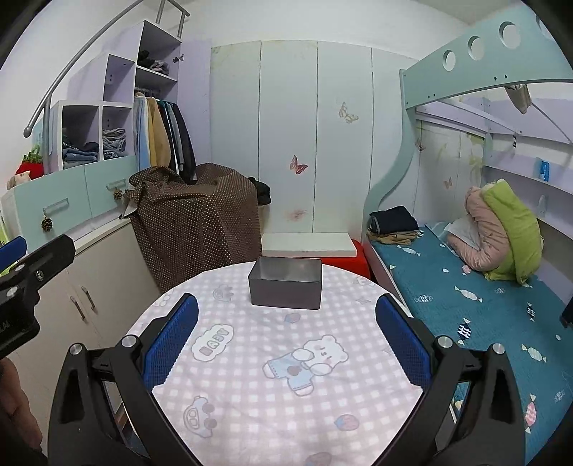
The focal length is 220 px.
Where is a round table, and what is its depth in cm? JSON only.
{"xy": [250, 376], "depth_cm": 27.7}
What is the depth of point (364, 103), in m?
1.265
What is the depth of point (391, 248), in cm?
125.6
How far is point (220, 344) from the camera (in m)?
0.336
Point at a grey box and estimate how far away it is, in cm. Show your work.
Position in the image: (285, 288)
Endpoints: (248, 280), (322, 284)
Size in the image = √((322 − 248)² + (284 − 280)²) = 74 px
Actual size ≈ 14.0 cm
Distance from the camera = focal length × actual size ÷ size in the image = 220 × 14.0 ÷ 74 = 41.6 cm
